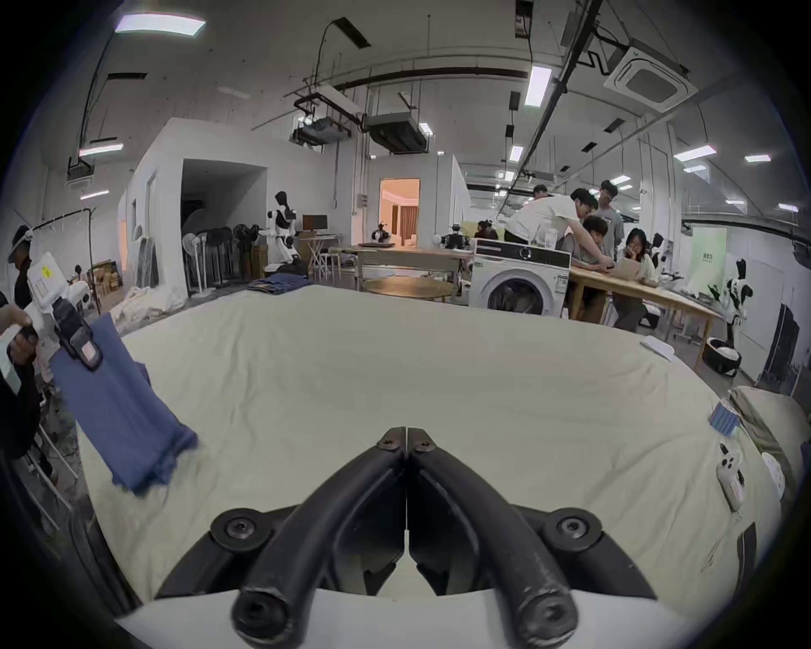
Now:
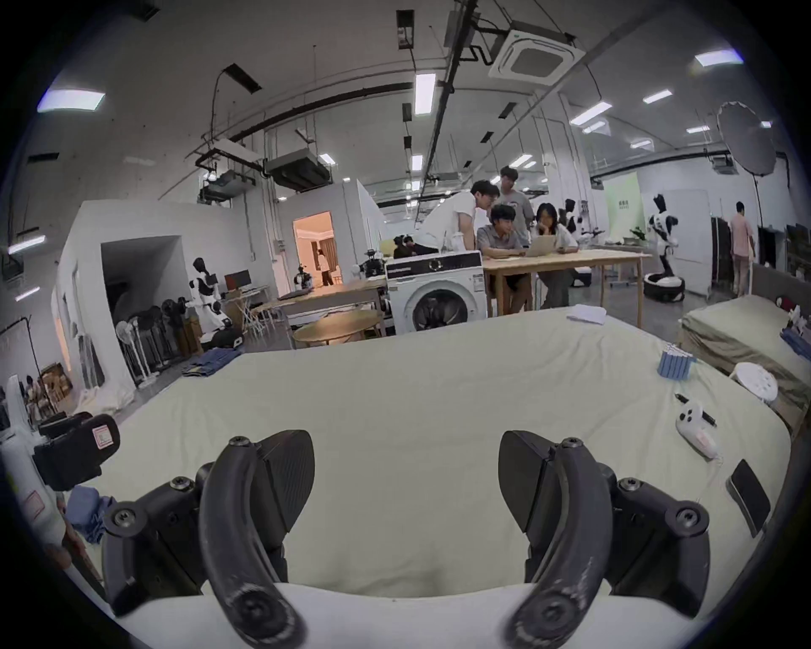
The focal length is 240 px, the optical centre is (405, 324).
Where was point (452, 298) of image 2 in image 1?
[530, 292]
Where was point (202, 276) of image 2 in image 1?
[281, 209]
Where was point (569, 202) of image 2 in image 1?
[658, 236]
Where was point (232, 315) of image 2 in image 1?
[302, 253]
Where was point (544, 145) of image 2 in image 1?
[644, 172]
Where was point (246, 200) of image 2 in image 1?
[338, 150]
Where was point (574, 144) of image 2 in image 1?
[673, 180]
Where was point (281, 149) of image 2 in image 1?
[382, 108]
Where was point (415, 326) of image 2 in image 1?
[488, 307]
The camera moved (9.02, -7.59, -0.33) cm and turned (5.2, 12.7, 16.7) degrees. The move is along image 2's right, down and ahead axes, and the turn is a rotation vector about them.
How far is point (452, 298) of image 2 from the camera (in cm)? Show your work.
Same point in image 1: (530, 292)
Lens distortion: too large to triangulate
Estimated depth: about 144.6 cm
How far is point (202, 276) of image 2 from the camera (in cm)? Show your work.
Same point in image 1: (281, 209)
Lens distortion: too large to triangulate
Estimated depth: about 270.3 cm
